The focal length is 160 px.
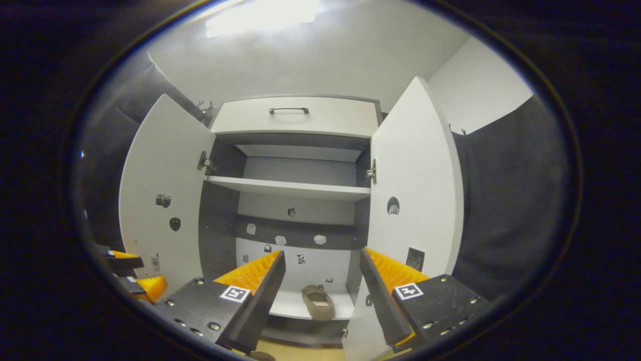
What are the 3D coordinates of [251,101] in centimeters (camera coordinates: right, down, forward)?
(-23.9, -32.0, 44.8)

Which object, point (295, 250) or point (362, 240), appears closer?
point (362, 240)

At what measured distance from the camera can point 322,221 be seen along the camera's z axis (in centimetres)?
63.0

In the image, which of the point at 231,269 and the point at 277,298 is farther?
the point at 231,269

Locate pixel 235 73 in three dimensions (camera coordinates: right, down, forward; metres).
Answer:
(-0.731, -1.068, 0.925)

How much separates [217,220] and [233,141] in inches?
12.71

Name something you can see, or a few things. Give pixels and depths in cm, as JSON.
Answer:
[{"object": "shoe", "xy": [318, 302], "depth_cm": 39.5}]

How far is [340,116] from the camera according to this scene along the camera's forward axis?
1.418 feet

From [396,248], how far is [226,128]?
1.869 ft

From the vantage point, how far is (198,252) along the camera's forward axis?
0.34m

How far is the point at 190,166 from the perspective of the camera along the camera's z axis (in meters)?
0.33

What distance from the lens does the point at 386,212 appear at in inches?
11.60

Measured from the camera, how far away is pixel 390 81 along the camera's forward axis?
1308 mm

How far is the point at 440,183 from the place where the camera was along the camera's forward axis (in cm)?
14.9

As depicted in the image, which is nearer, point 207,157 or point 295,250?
point 207,157

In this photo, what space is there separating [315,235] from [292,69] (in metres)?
1.50

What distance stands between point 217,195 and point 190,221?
170 mm

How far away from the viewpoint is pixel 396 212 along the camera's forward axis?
25.5 cm
